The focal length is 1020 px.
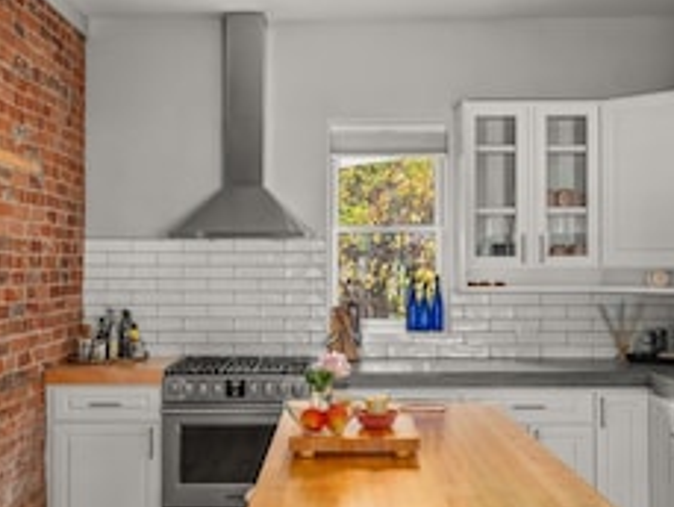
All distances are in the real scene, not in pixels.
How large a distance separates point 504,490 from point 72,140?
3.74 m

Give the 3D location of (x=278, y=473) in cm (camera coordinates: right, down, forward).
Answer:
(-16, 60, 276)

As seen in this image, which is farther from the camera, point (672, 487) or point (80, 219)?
point (80, 219)

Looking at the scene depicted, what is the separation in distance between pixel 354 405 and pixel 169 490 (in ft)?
6.75

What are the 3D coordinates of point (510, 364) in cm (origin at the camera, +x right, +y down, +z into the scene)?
(93, 60, 548)

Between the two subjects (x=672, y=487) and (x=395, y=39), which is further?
(x=395, y=39)

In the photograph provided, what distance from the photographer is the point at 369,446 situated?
295cm

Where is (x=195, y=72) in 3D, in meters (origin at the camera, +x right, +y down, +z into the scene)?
(-0.80, -1.01, 5.80)

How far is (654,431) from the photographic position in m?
4.96

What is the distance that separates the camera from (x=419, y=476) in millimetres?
2728

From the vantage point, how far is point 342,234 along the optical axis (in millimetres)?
5899

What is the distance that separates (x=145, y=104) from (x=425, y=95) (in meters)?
1.58

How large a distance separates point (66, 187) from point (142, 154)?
557 mm

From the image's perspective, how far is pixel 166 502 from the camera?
500 centimetres

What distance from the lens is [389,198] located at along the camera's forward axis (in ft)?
19.4

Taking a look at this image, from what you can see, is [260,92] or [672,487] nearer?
[672,487]

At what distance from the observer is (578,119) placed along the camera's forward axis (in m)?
5.41

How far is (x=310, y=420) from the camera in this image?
10.1 feet

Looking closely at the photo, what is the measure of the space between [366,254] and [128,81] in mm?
1676

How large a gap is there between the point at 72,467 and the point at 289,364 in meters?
1.21

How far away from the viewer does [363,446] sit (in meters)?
2.94
